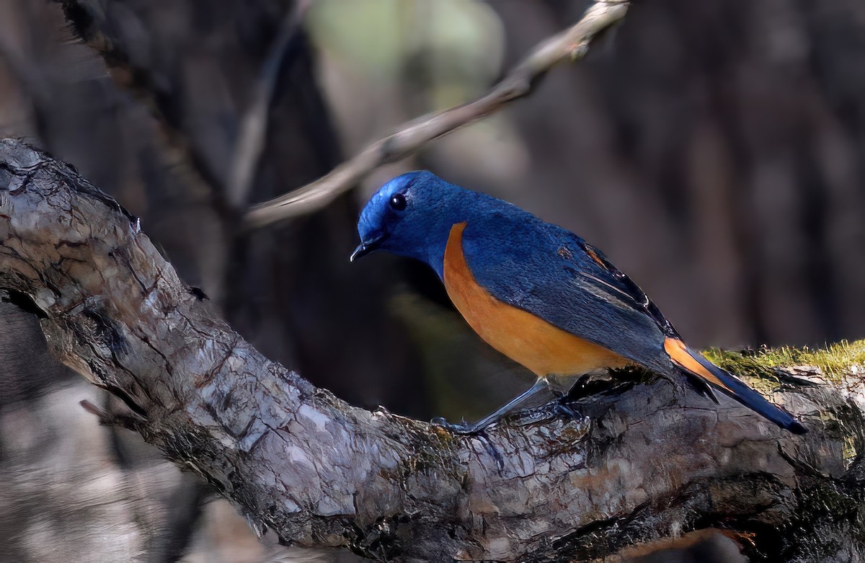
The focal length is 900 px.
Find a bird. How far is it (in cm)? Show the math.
Position in the image: (537, 291)
Edge pixels: (371, 198), (800, 433)
Span in the image = sqrt((800 - 371)^2 + (433 - 198)^2) = 489 px
Physical span ≈ 13.0 cm
Distance = focal length * physical span / span in the image = 900 * 13.0 / 489 = 23.9 cm
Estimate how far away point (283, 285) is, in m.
0.28
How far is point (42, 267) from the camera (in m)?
0.20
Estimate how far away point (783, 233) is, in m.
0.30
